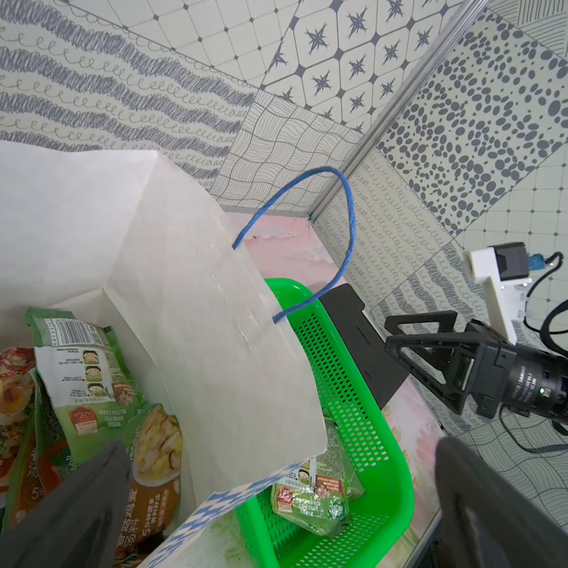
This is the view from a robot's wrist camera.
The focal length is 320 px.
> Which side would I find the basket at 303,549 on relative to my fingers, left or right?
right
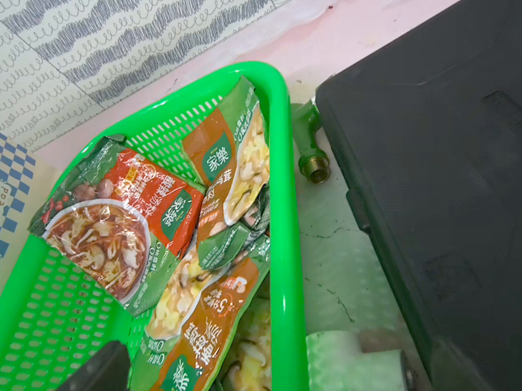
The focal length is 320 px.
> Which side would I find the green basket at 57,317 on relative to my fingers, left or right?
left
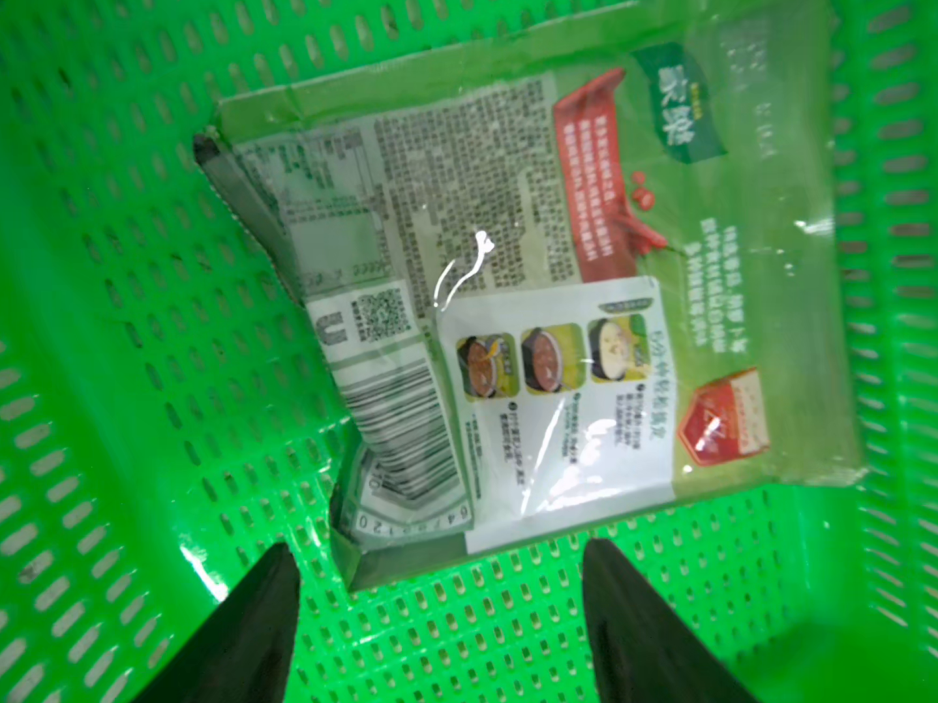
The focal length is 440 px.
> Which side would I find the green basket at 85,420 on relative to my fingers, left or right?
left
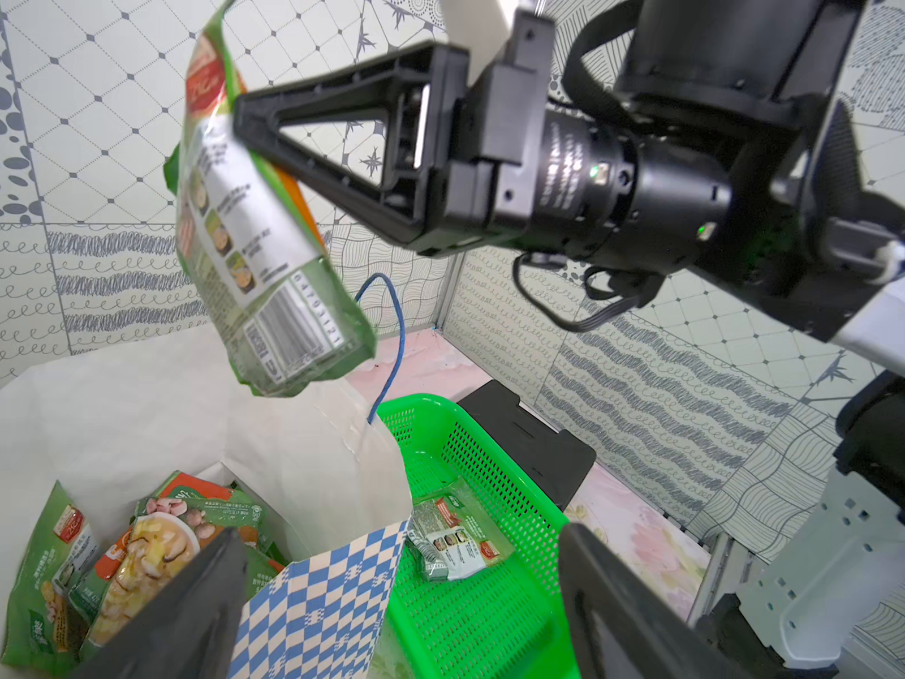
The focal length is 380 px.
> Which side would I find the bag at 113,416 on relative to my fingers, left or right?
left
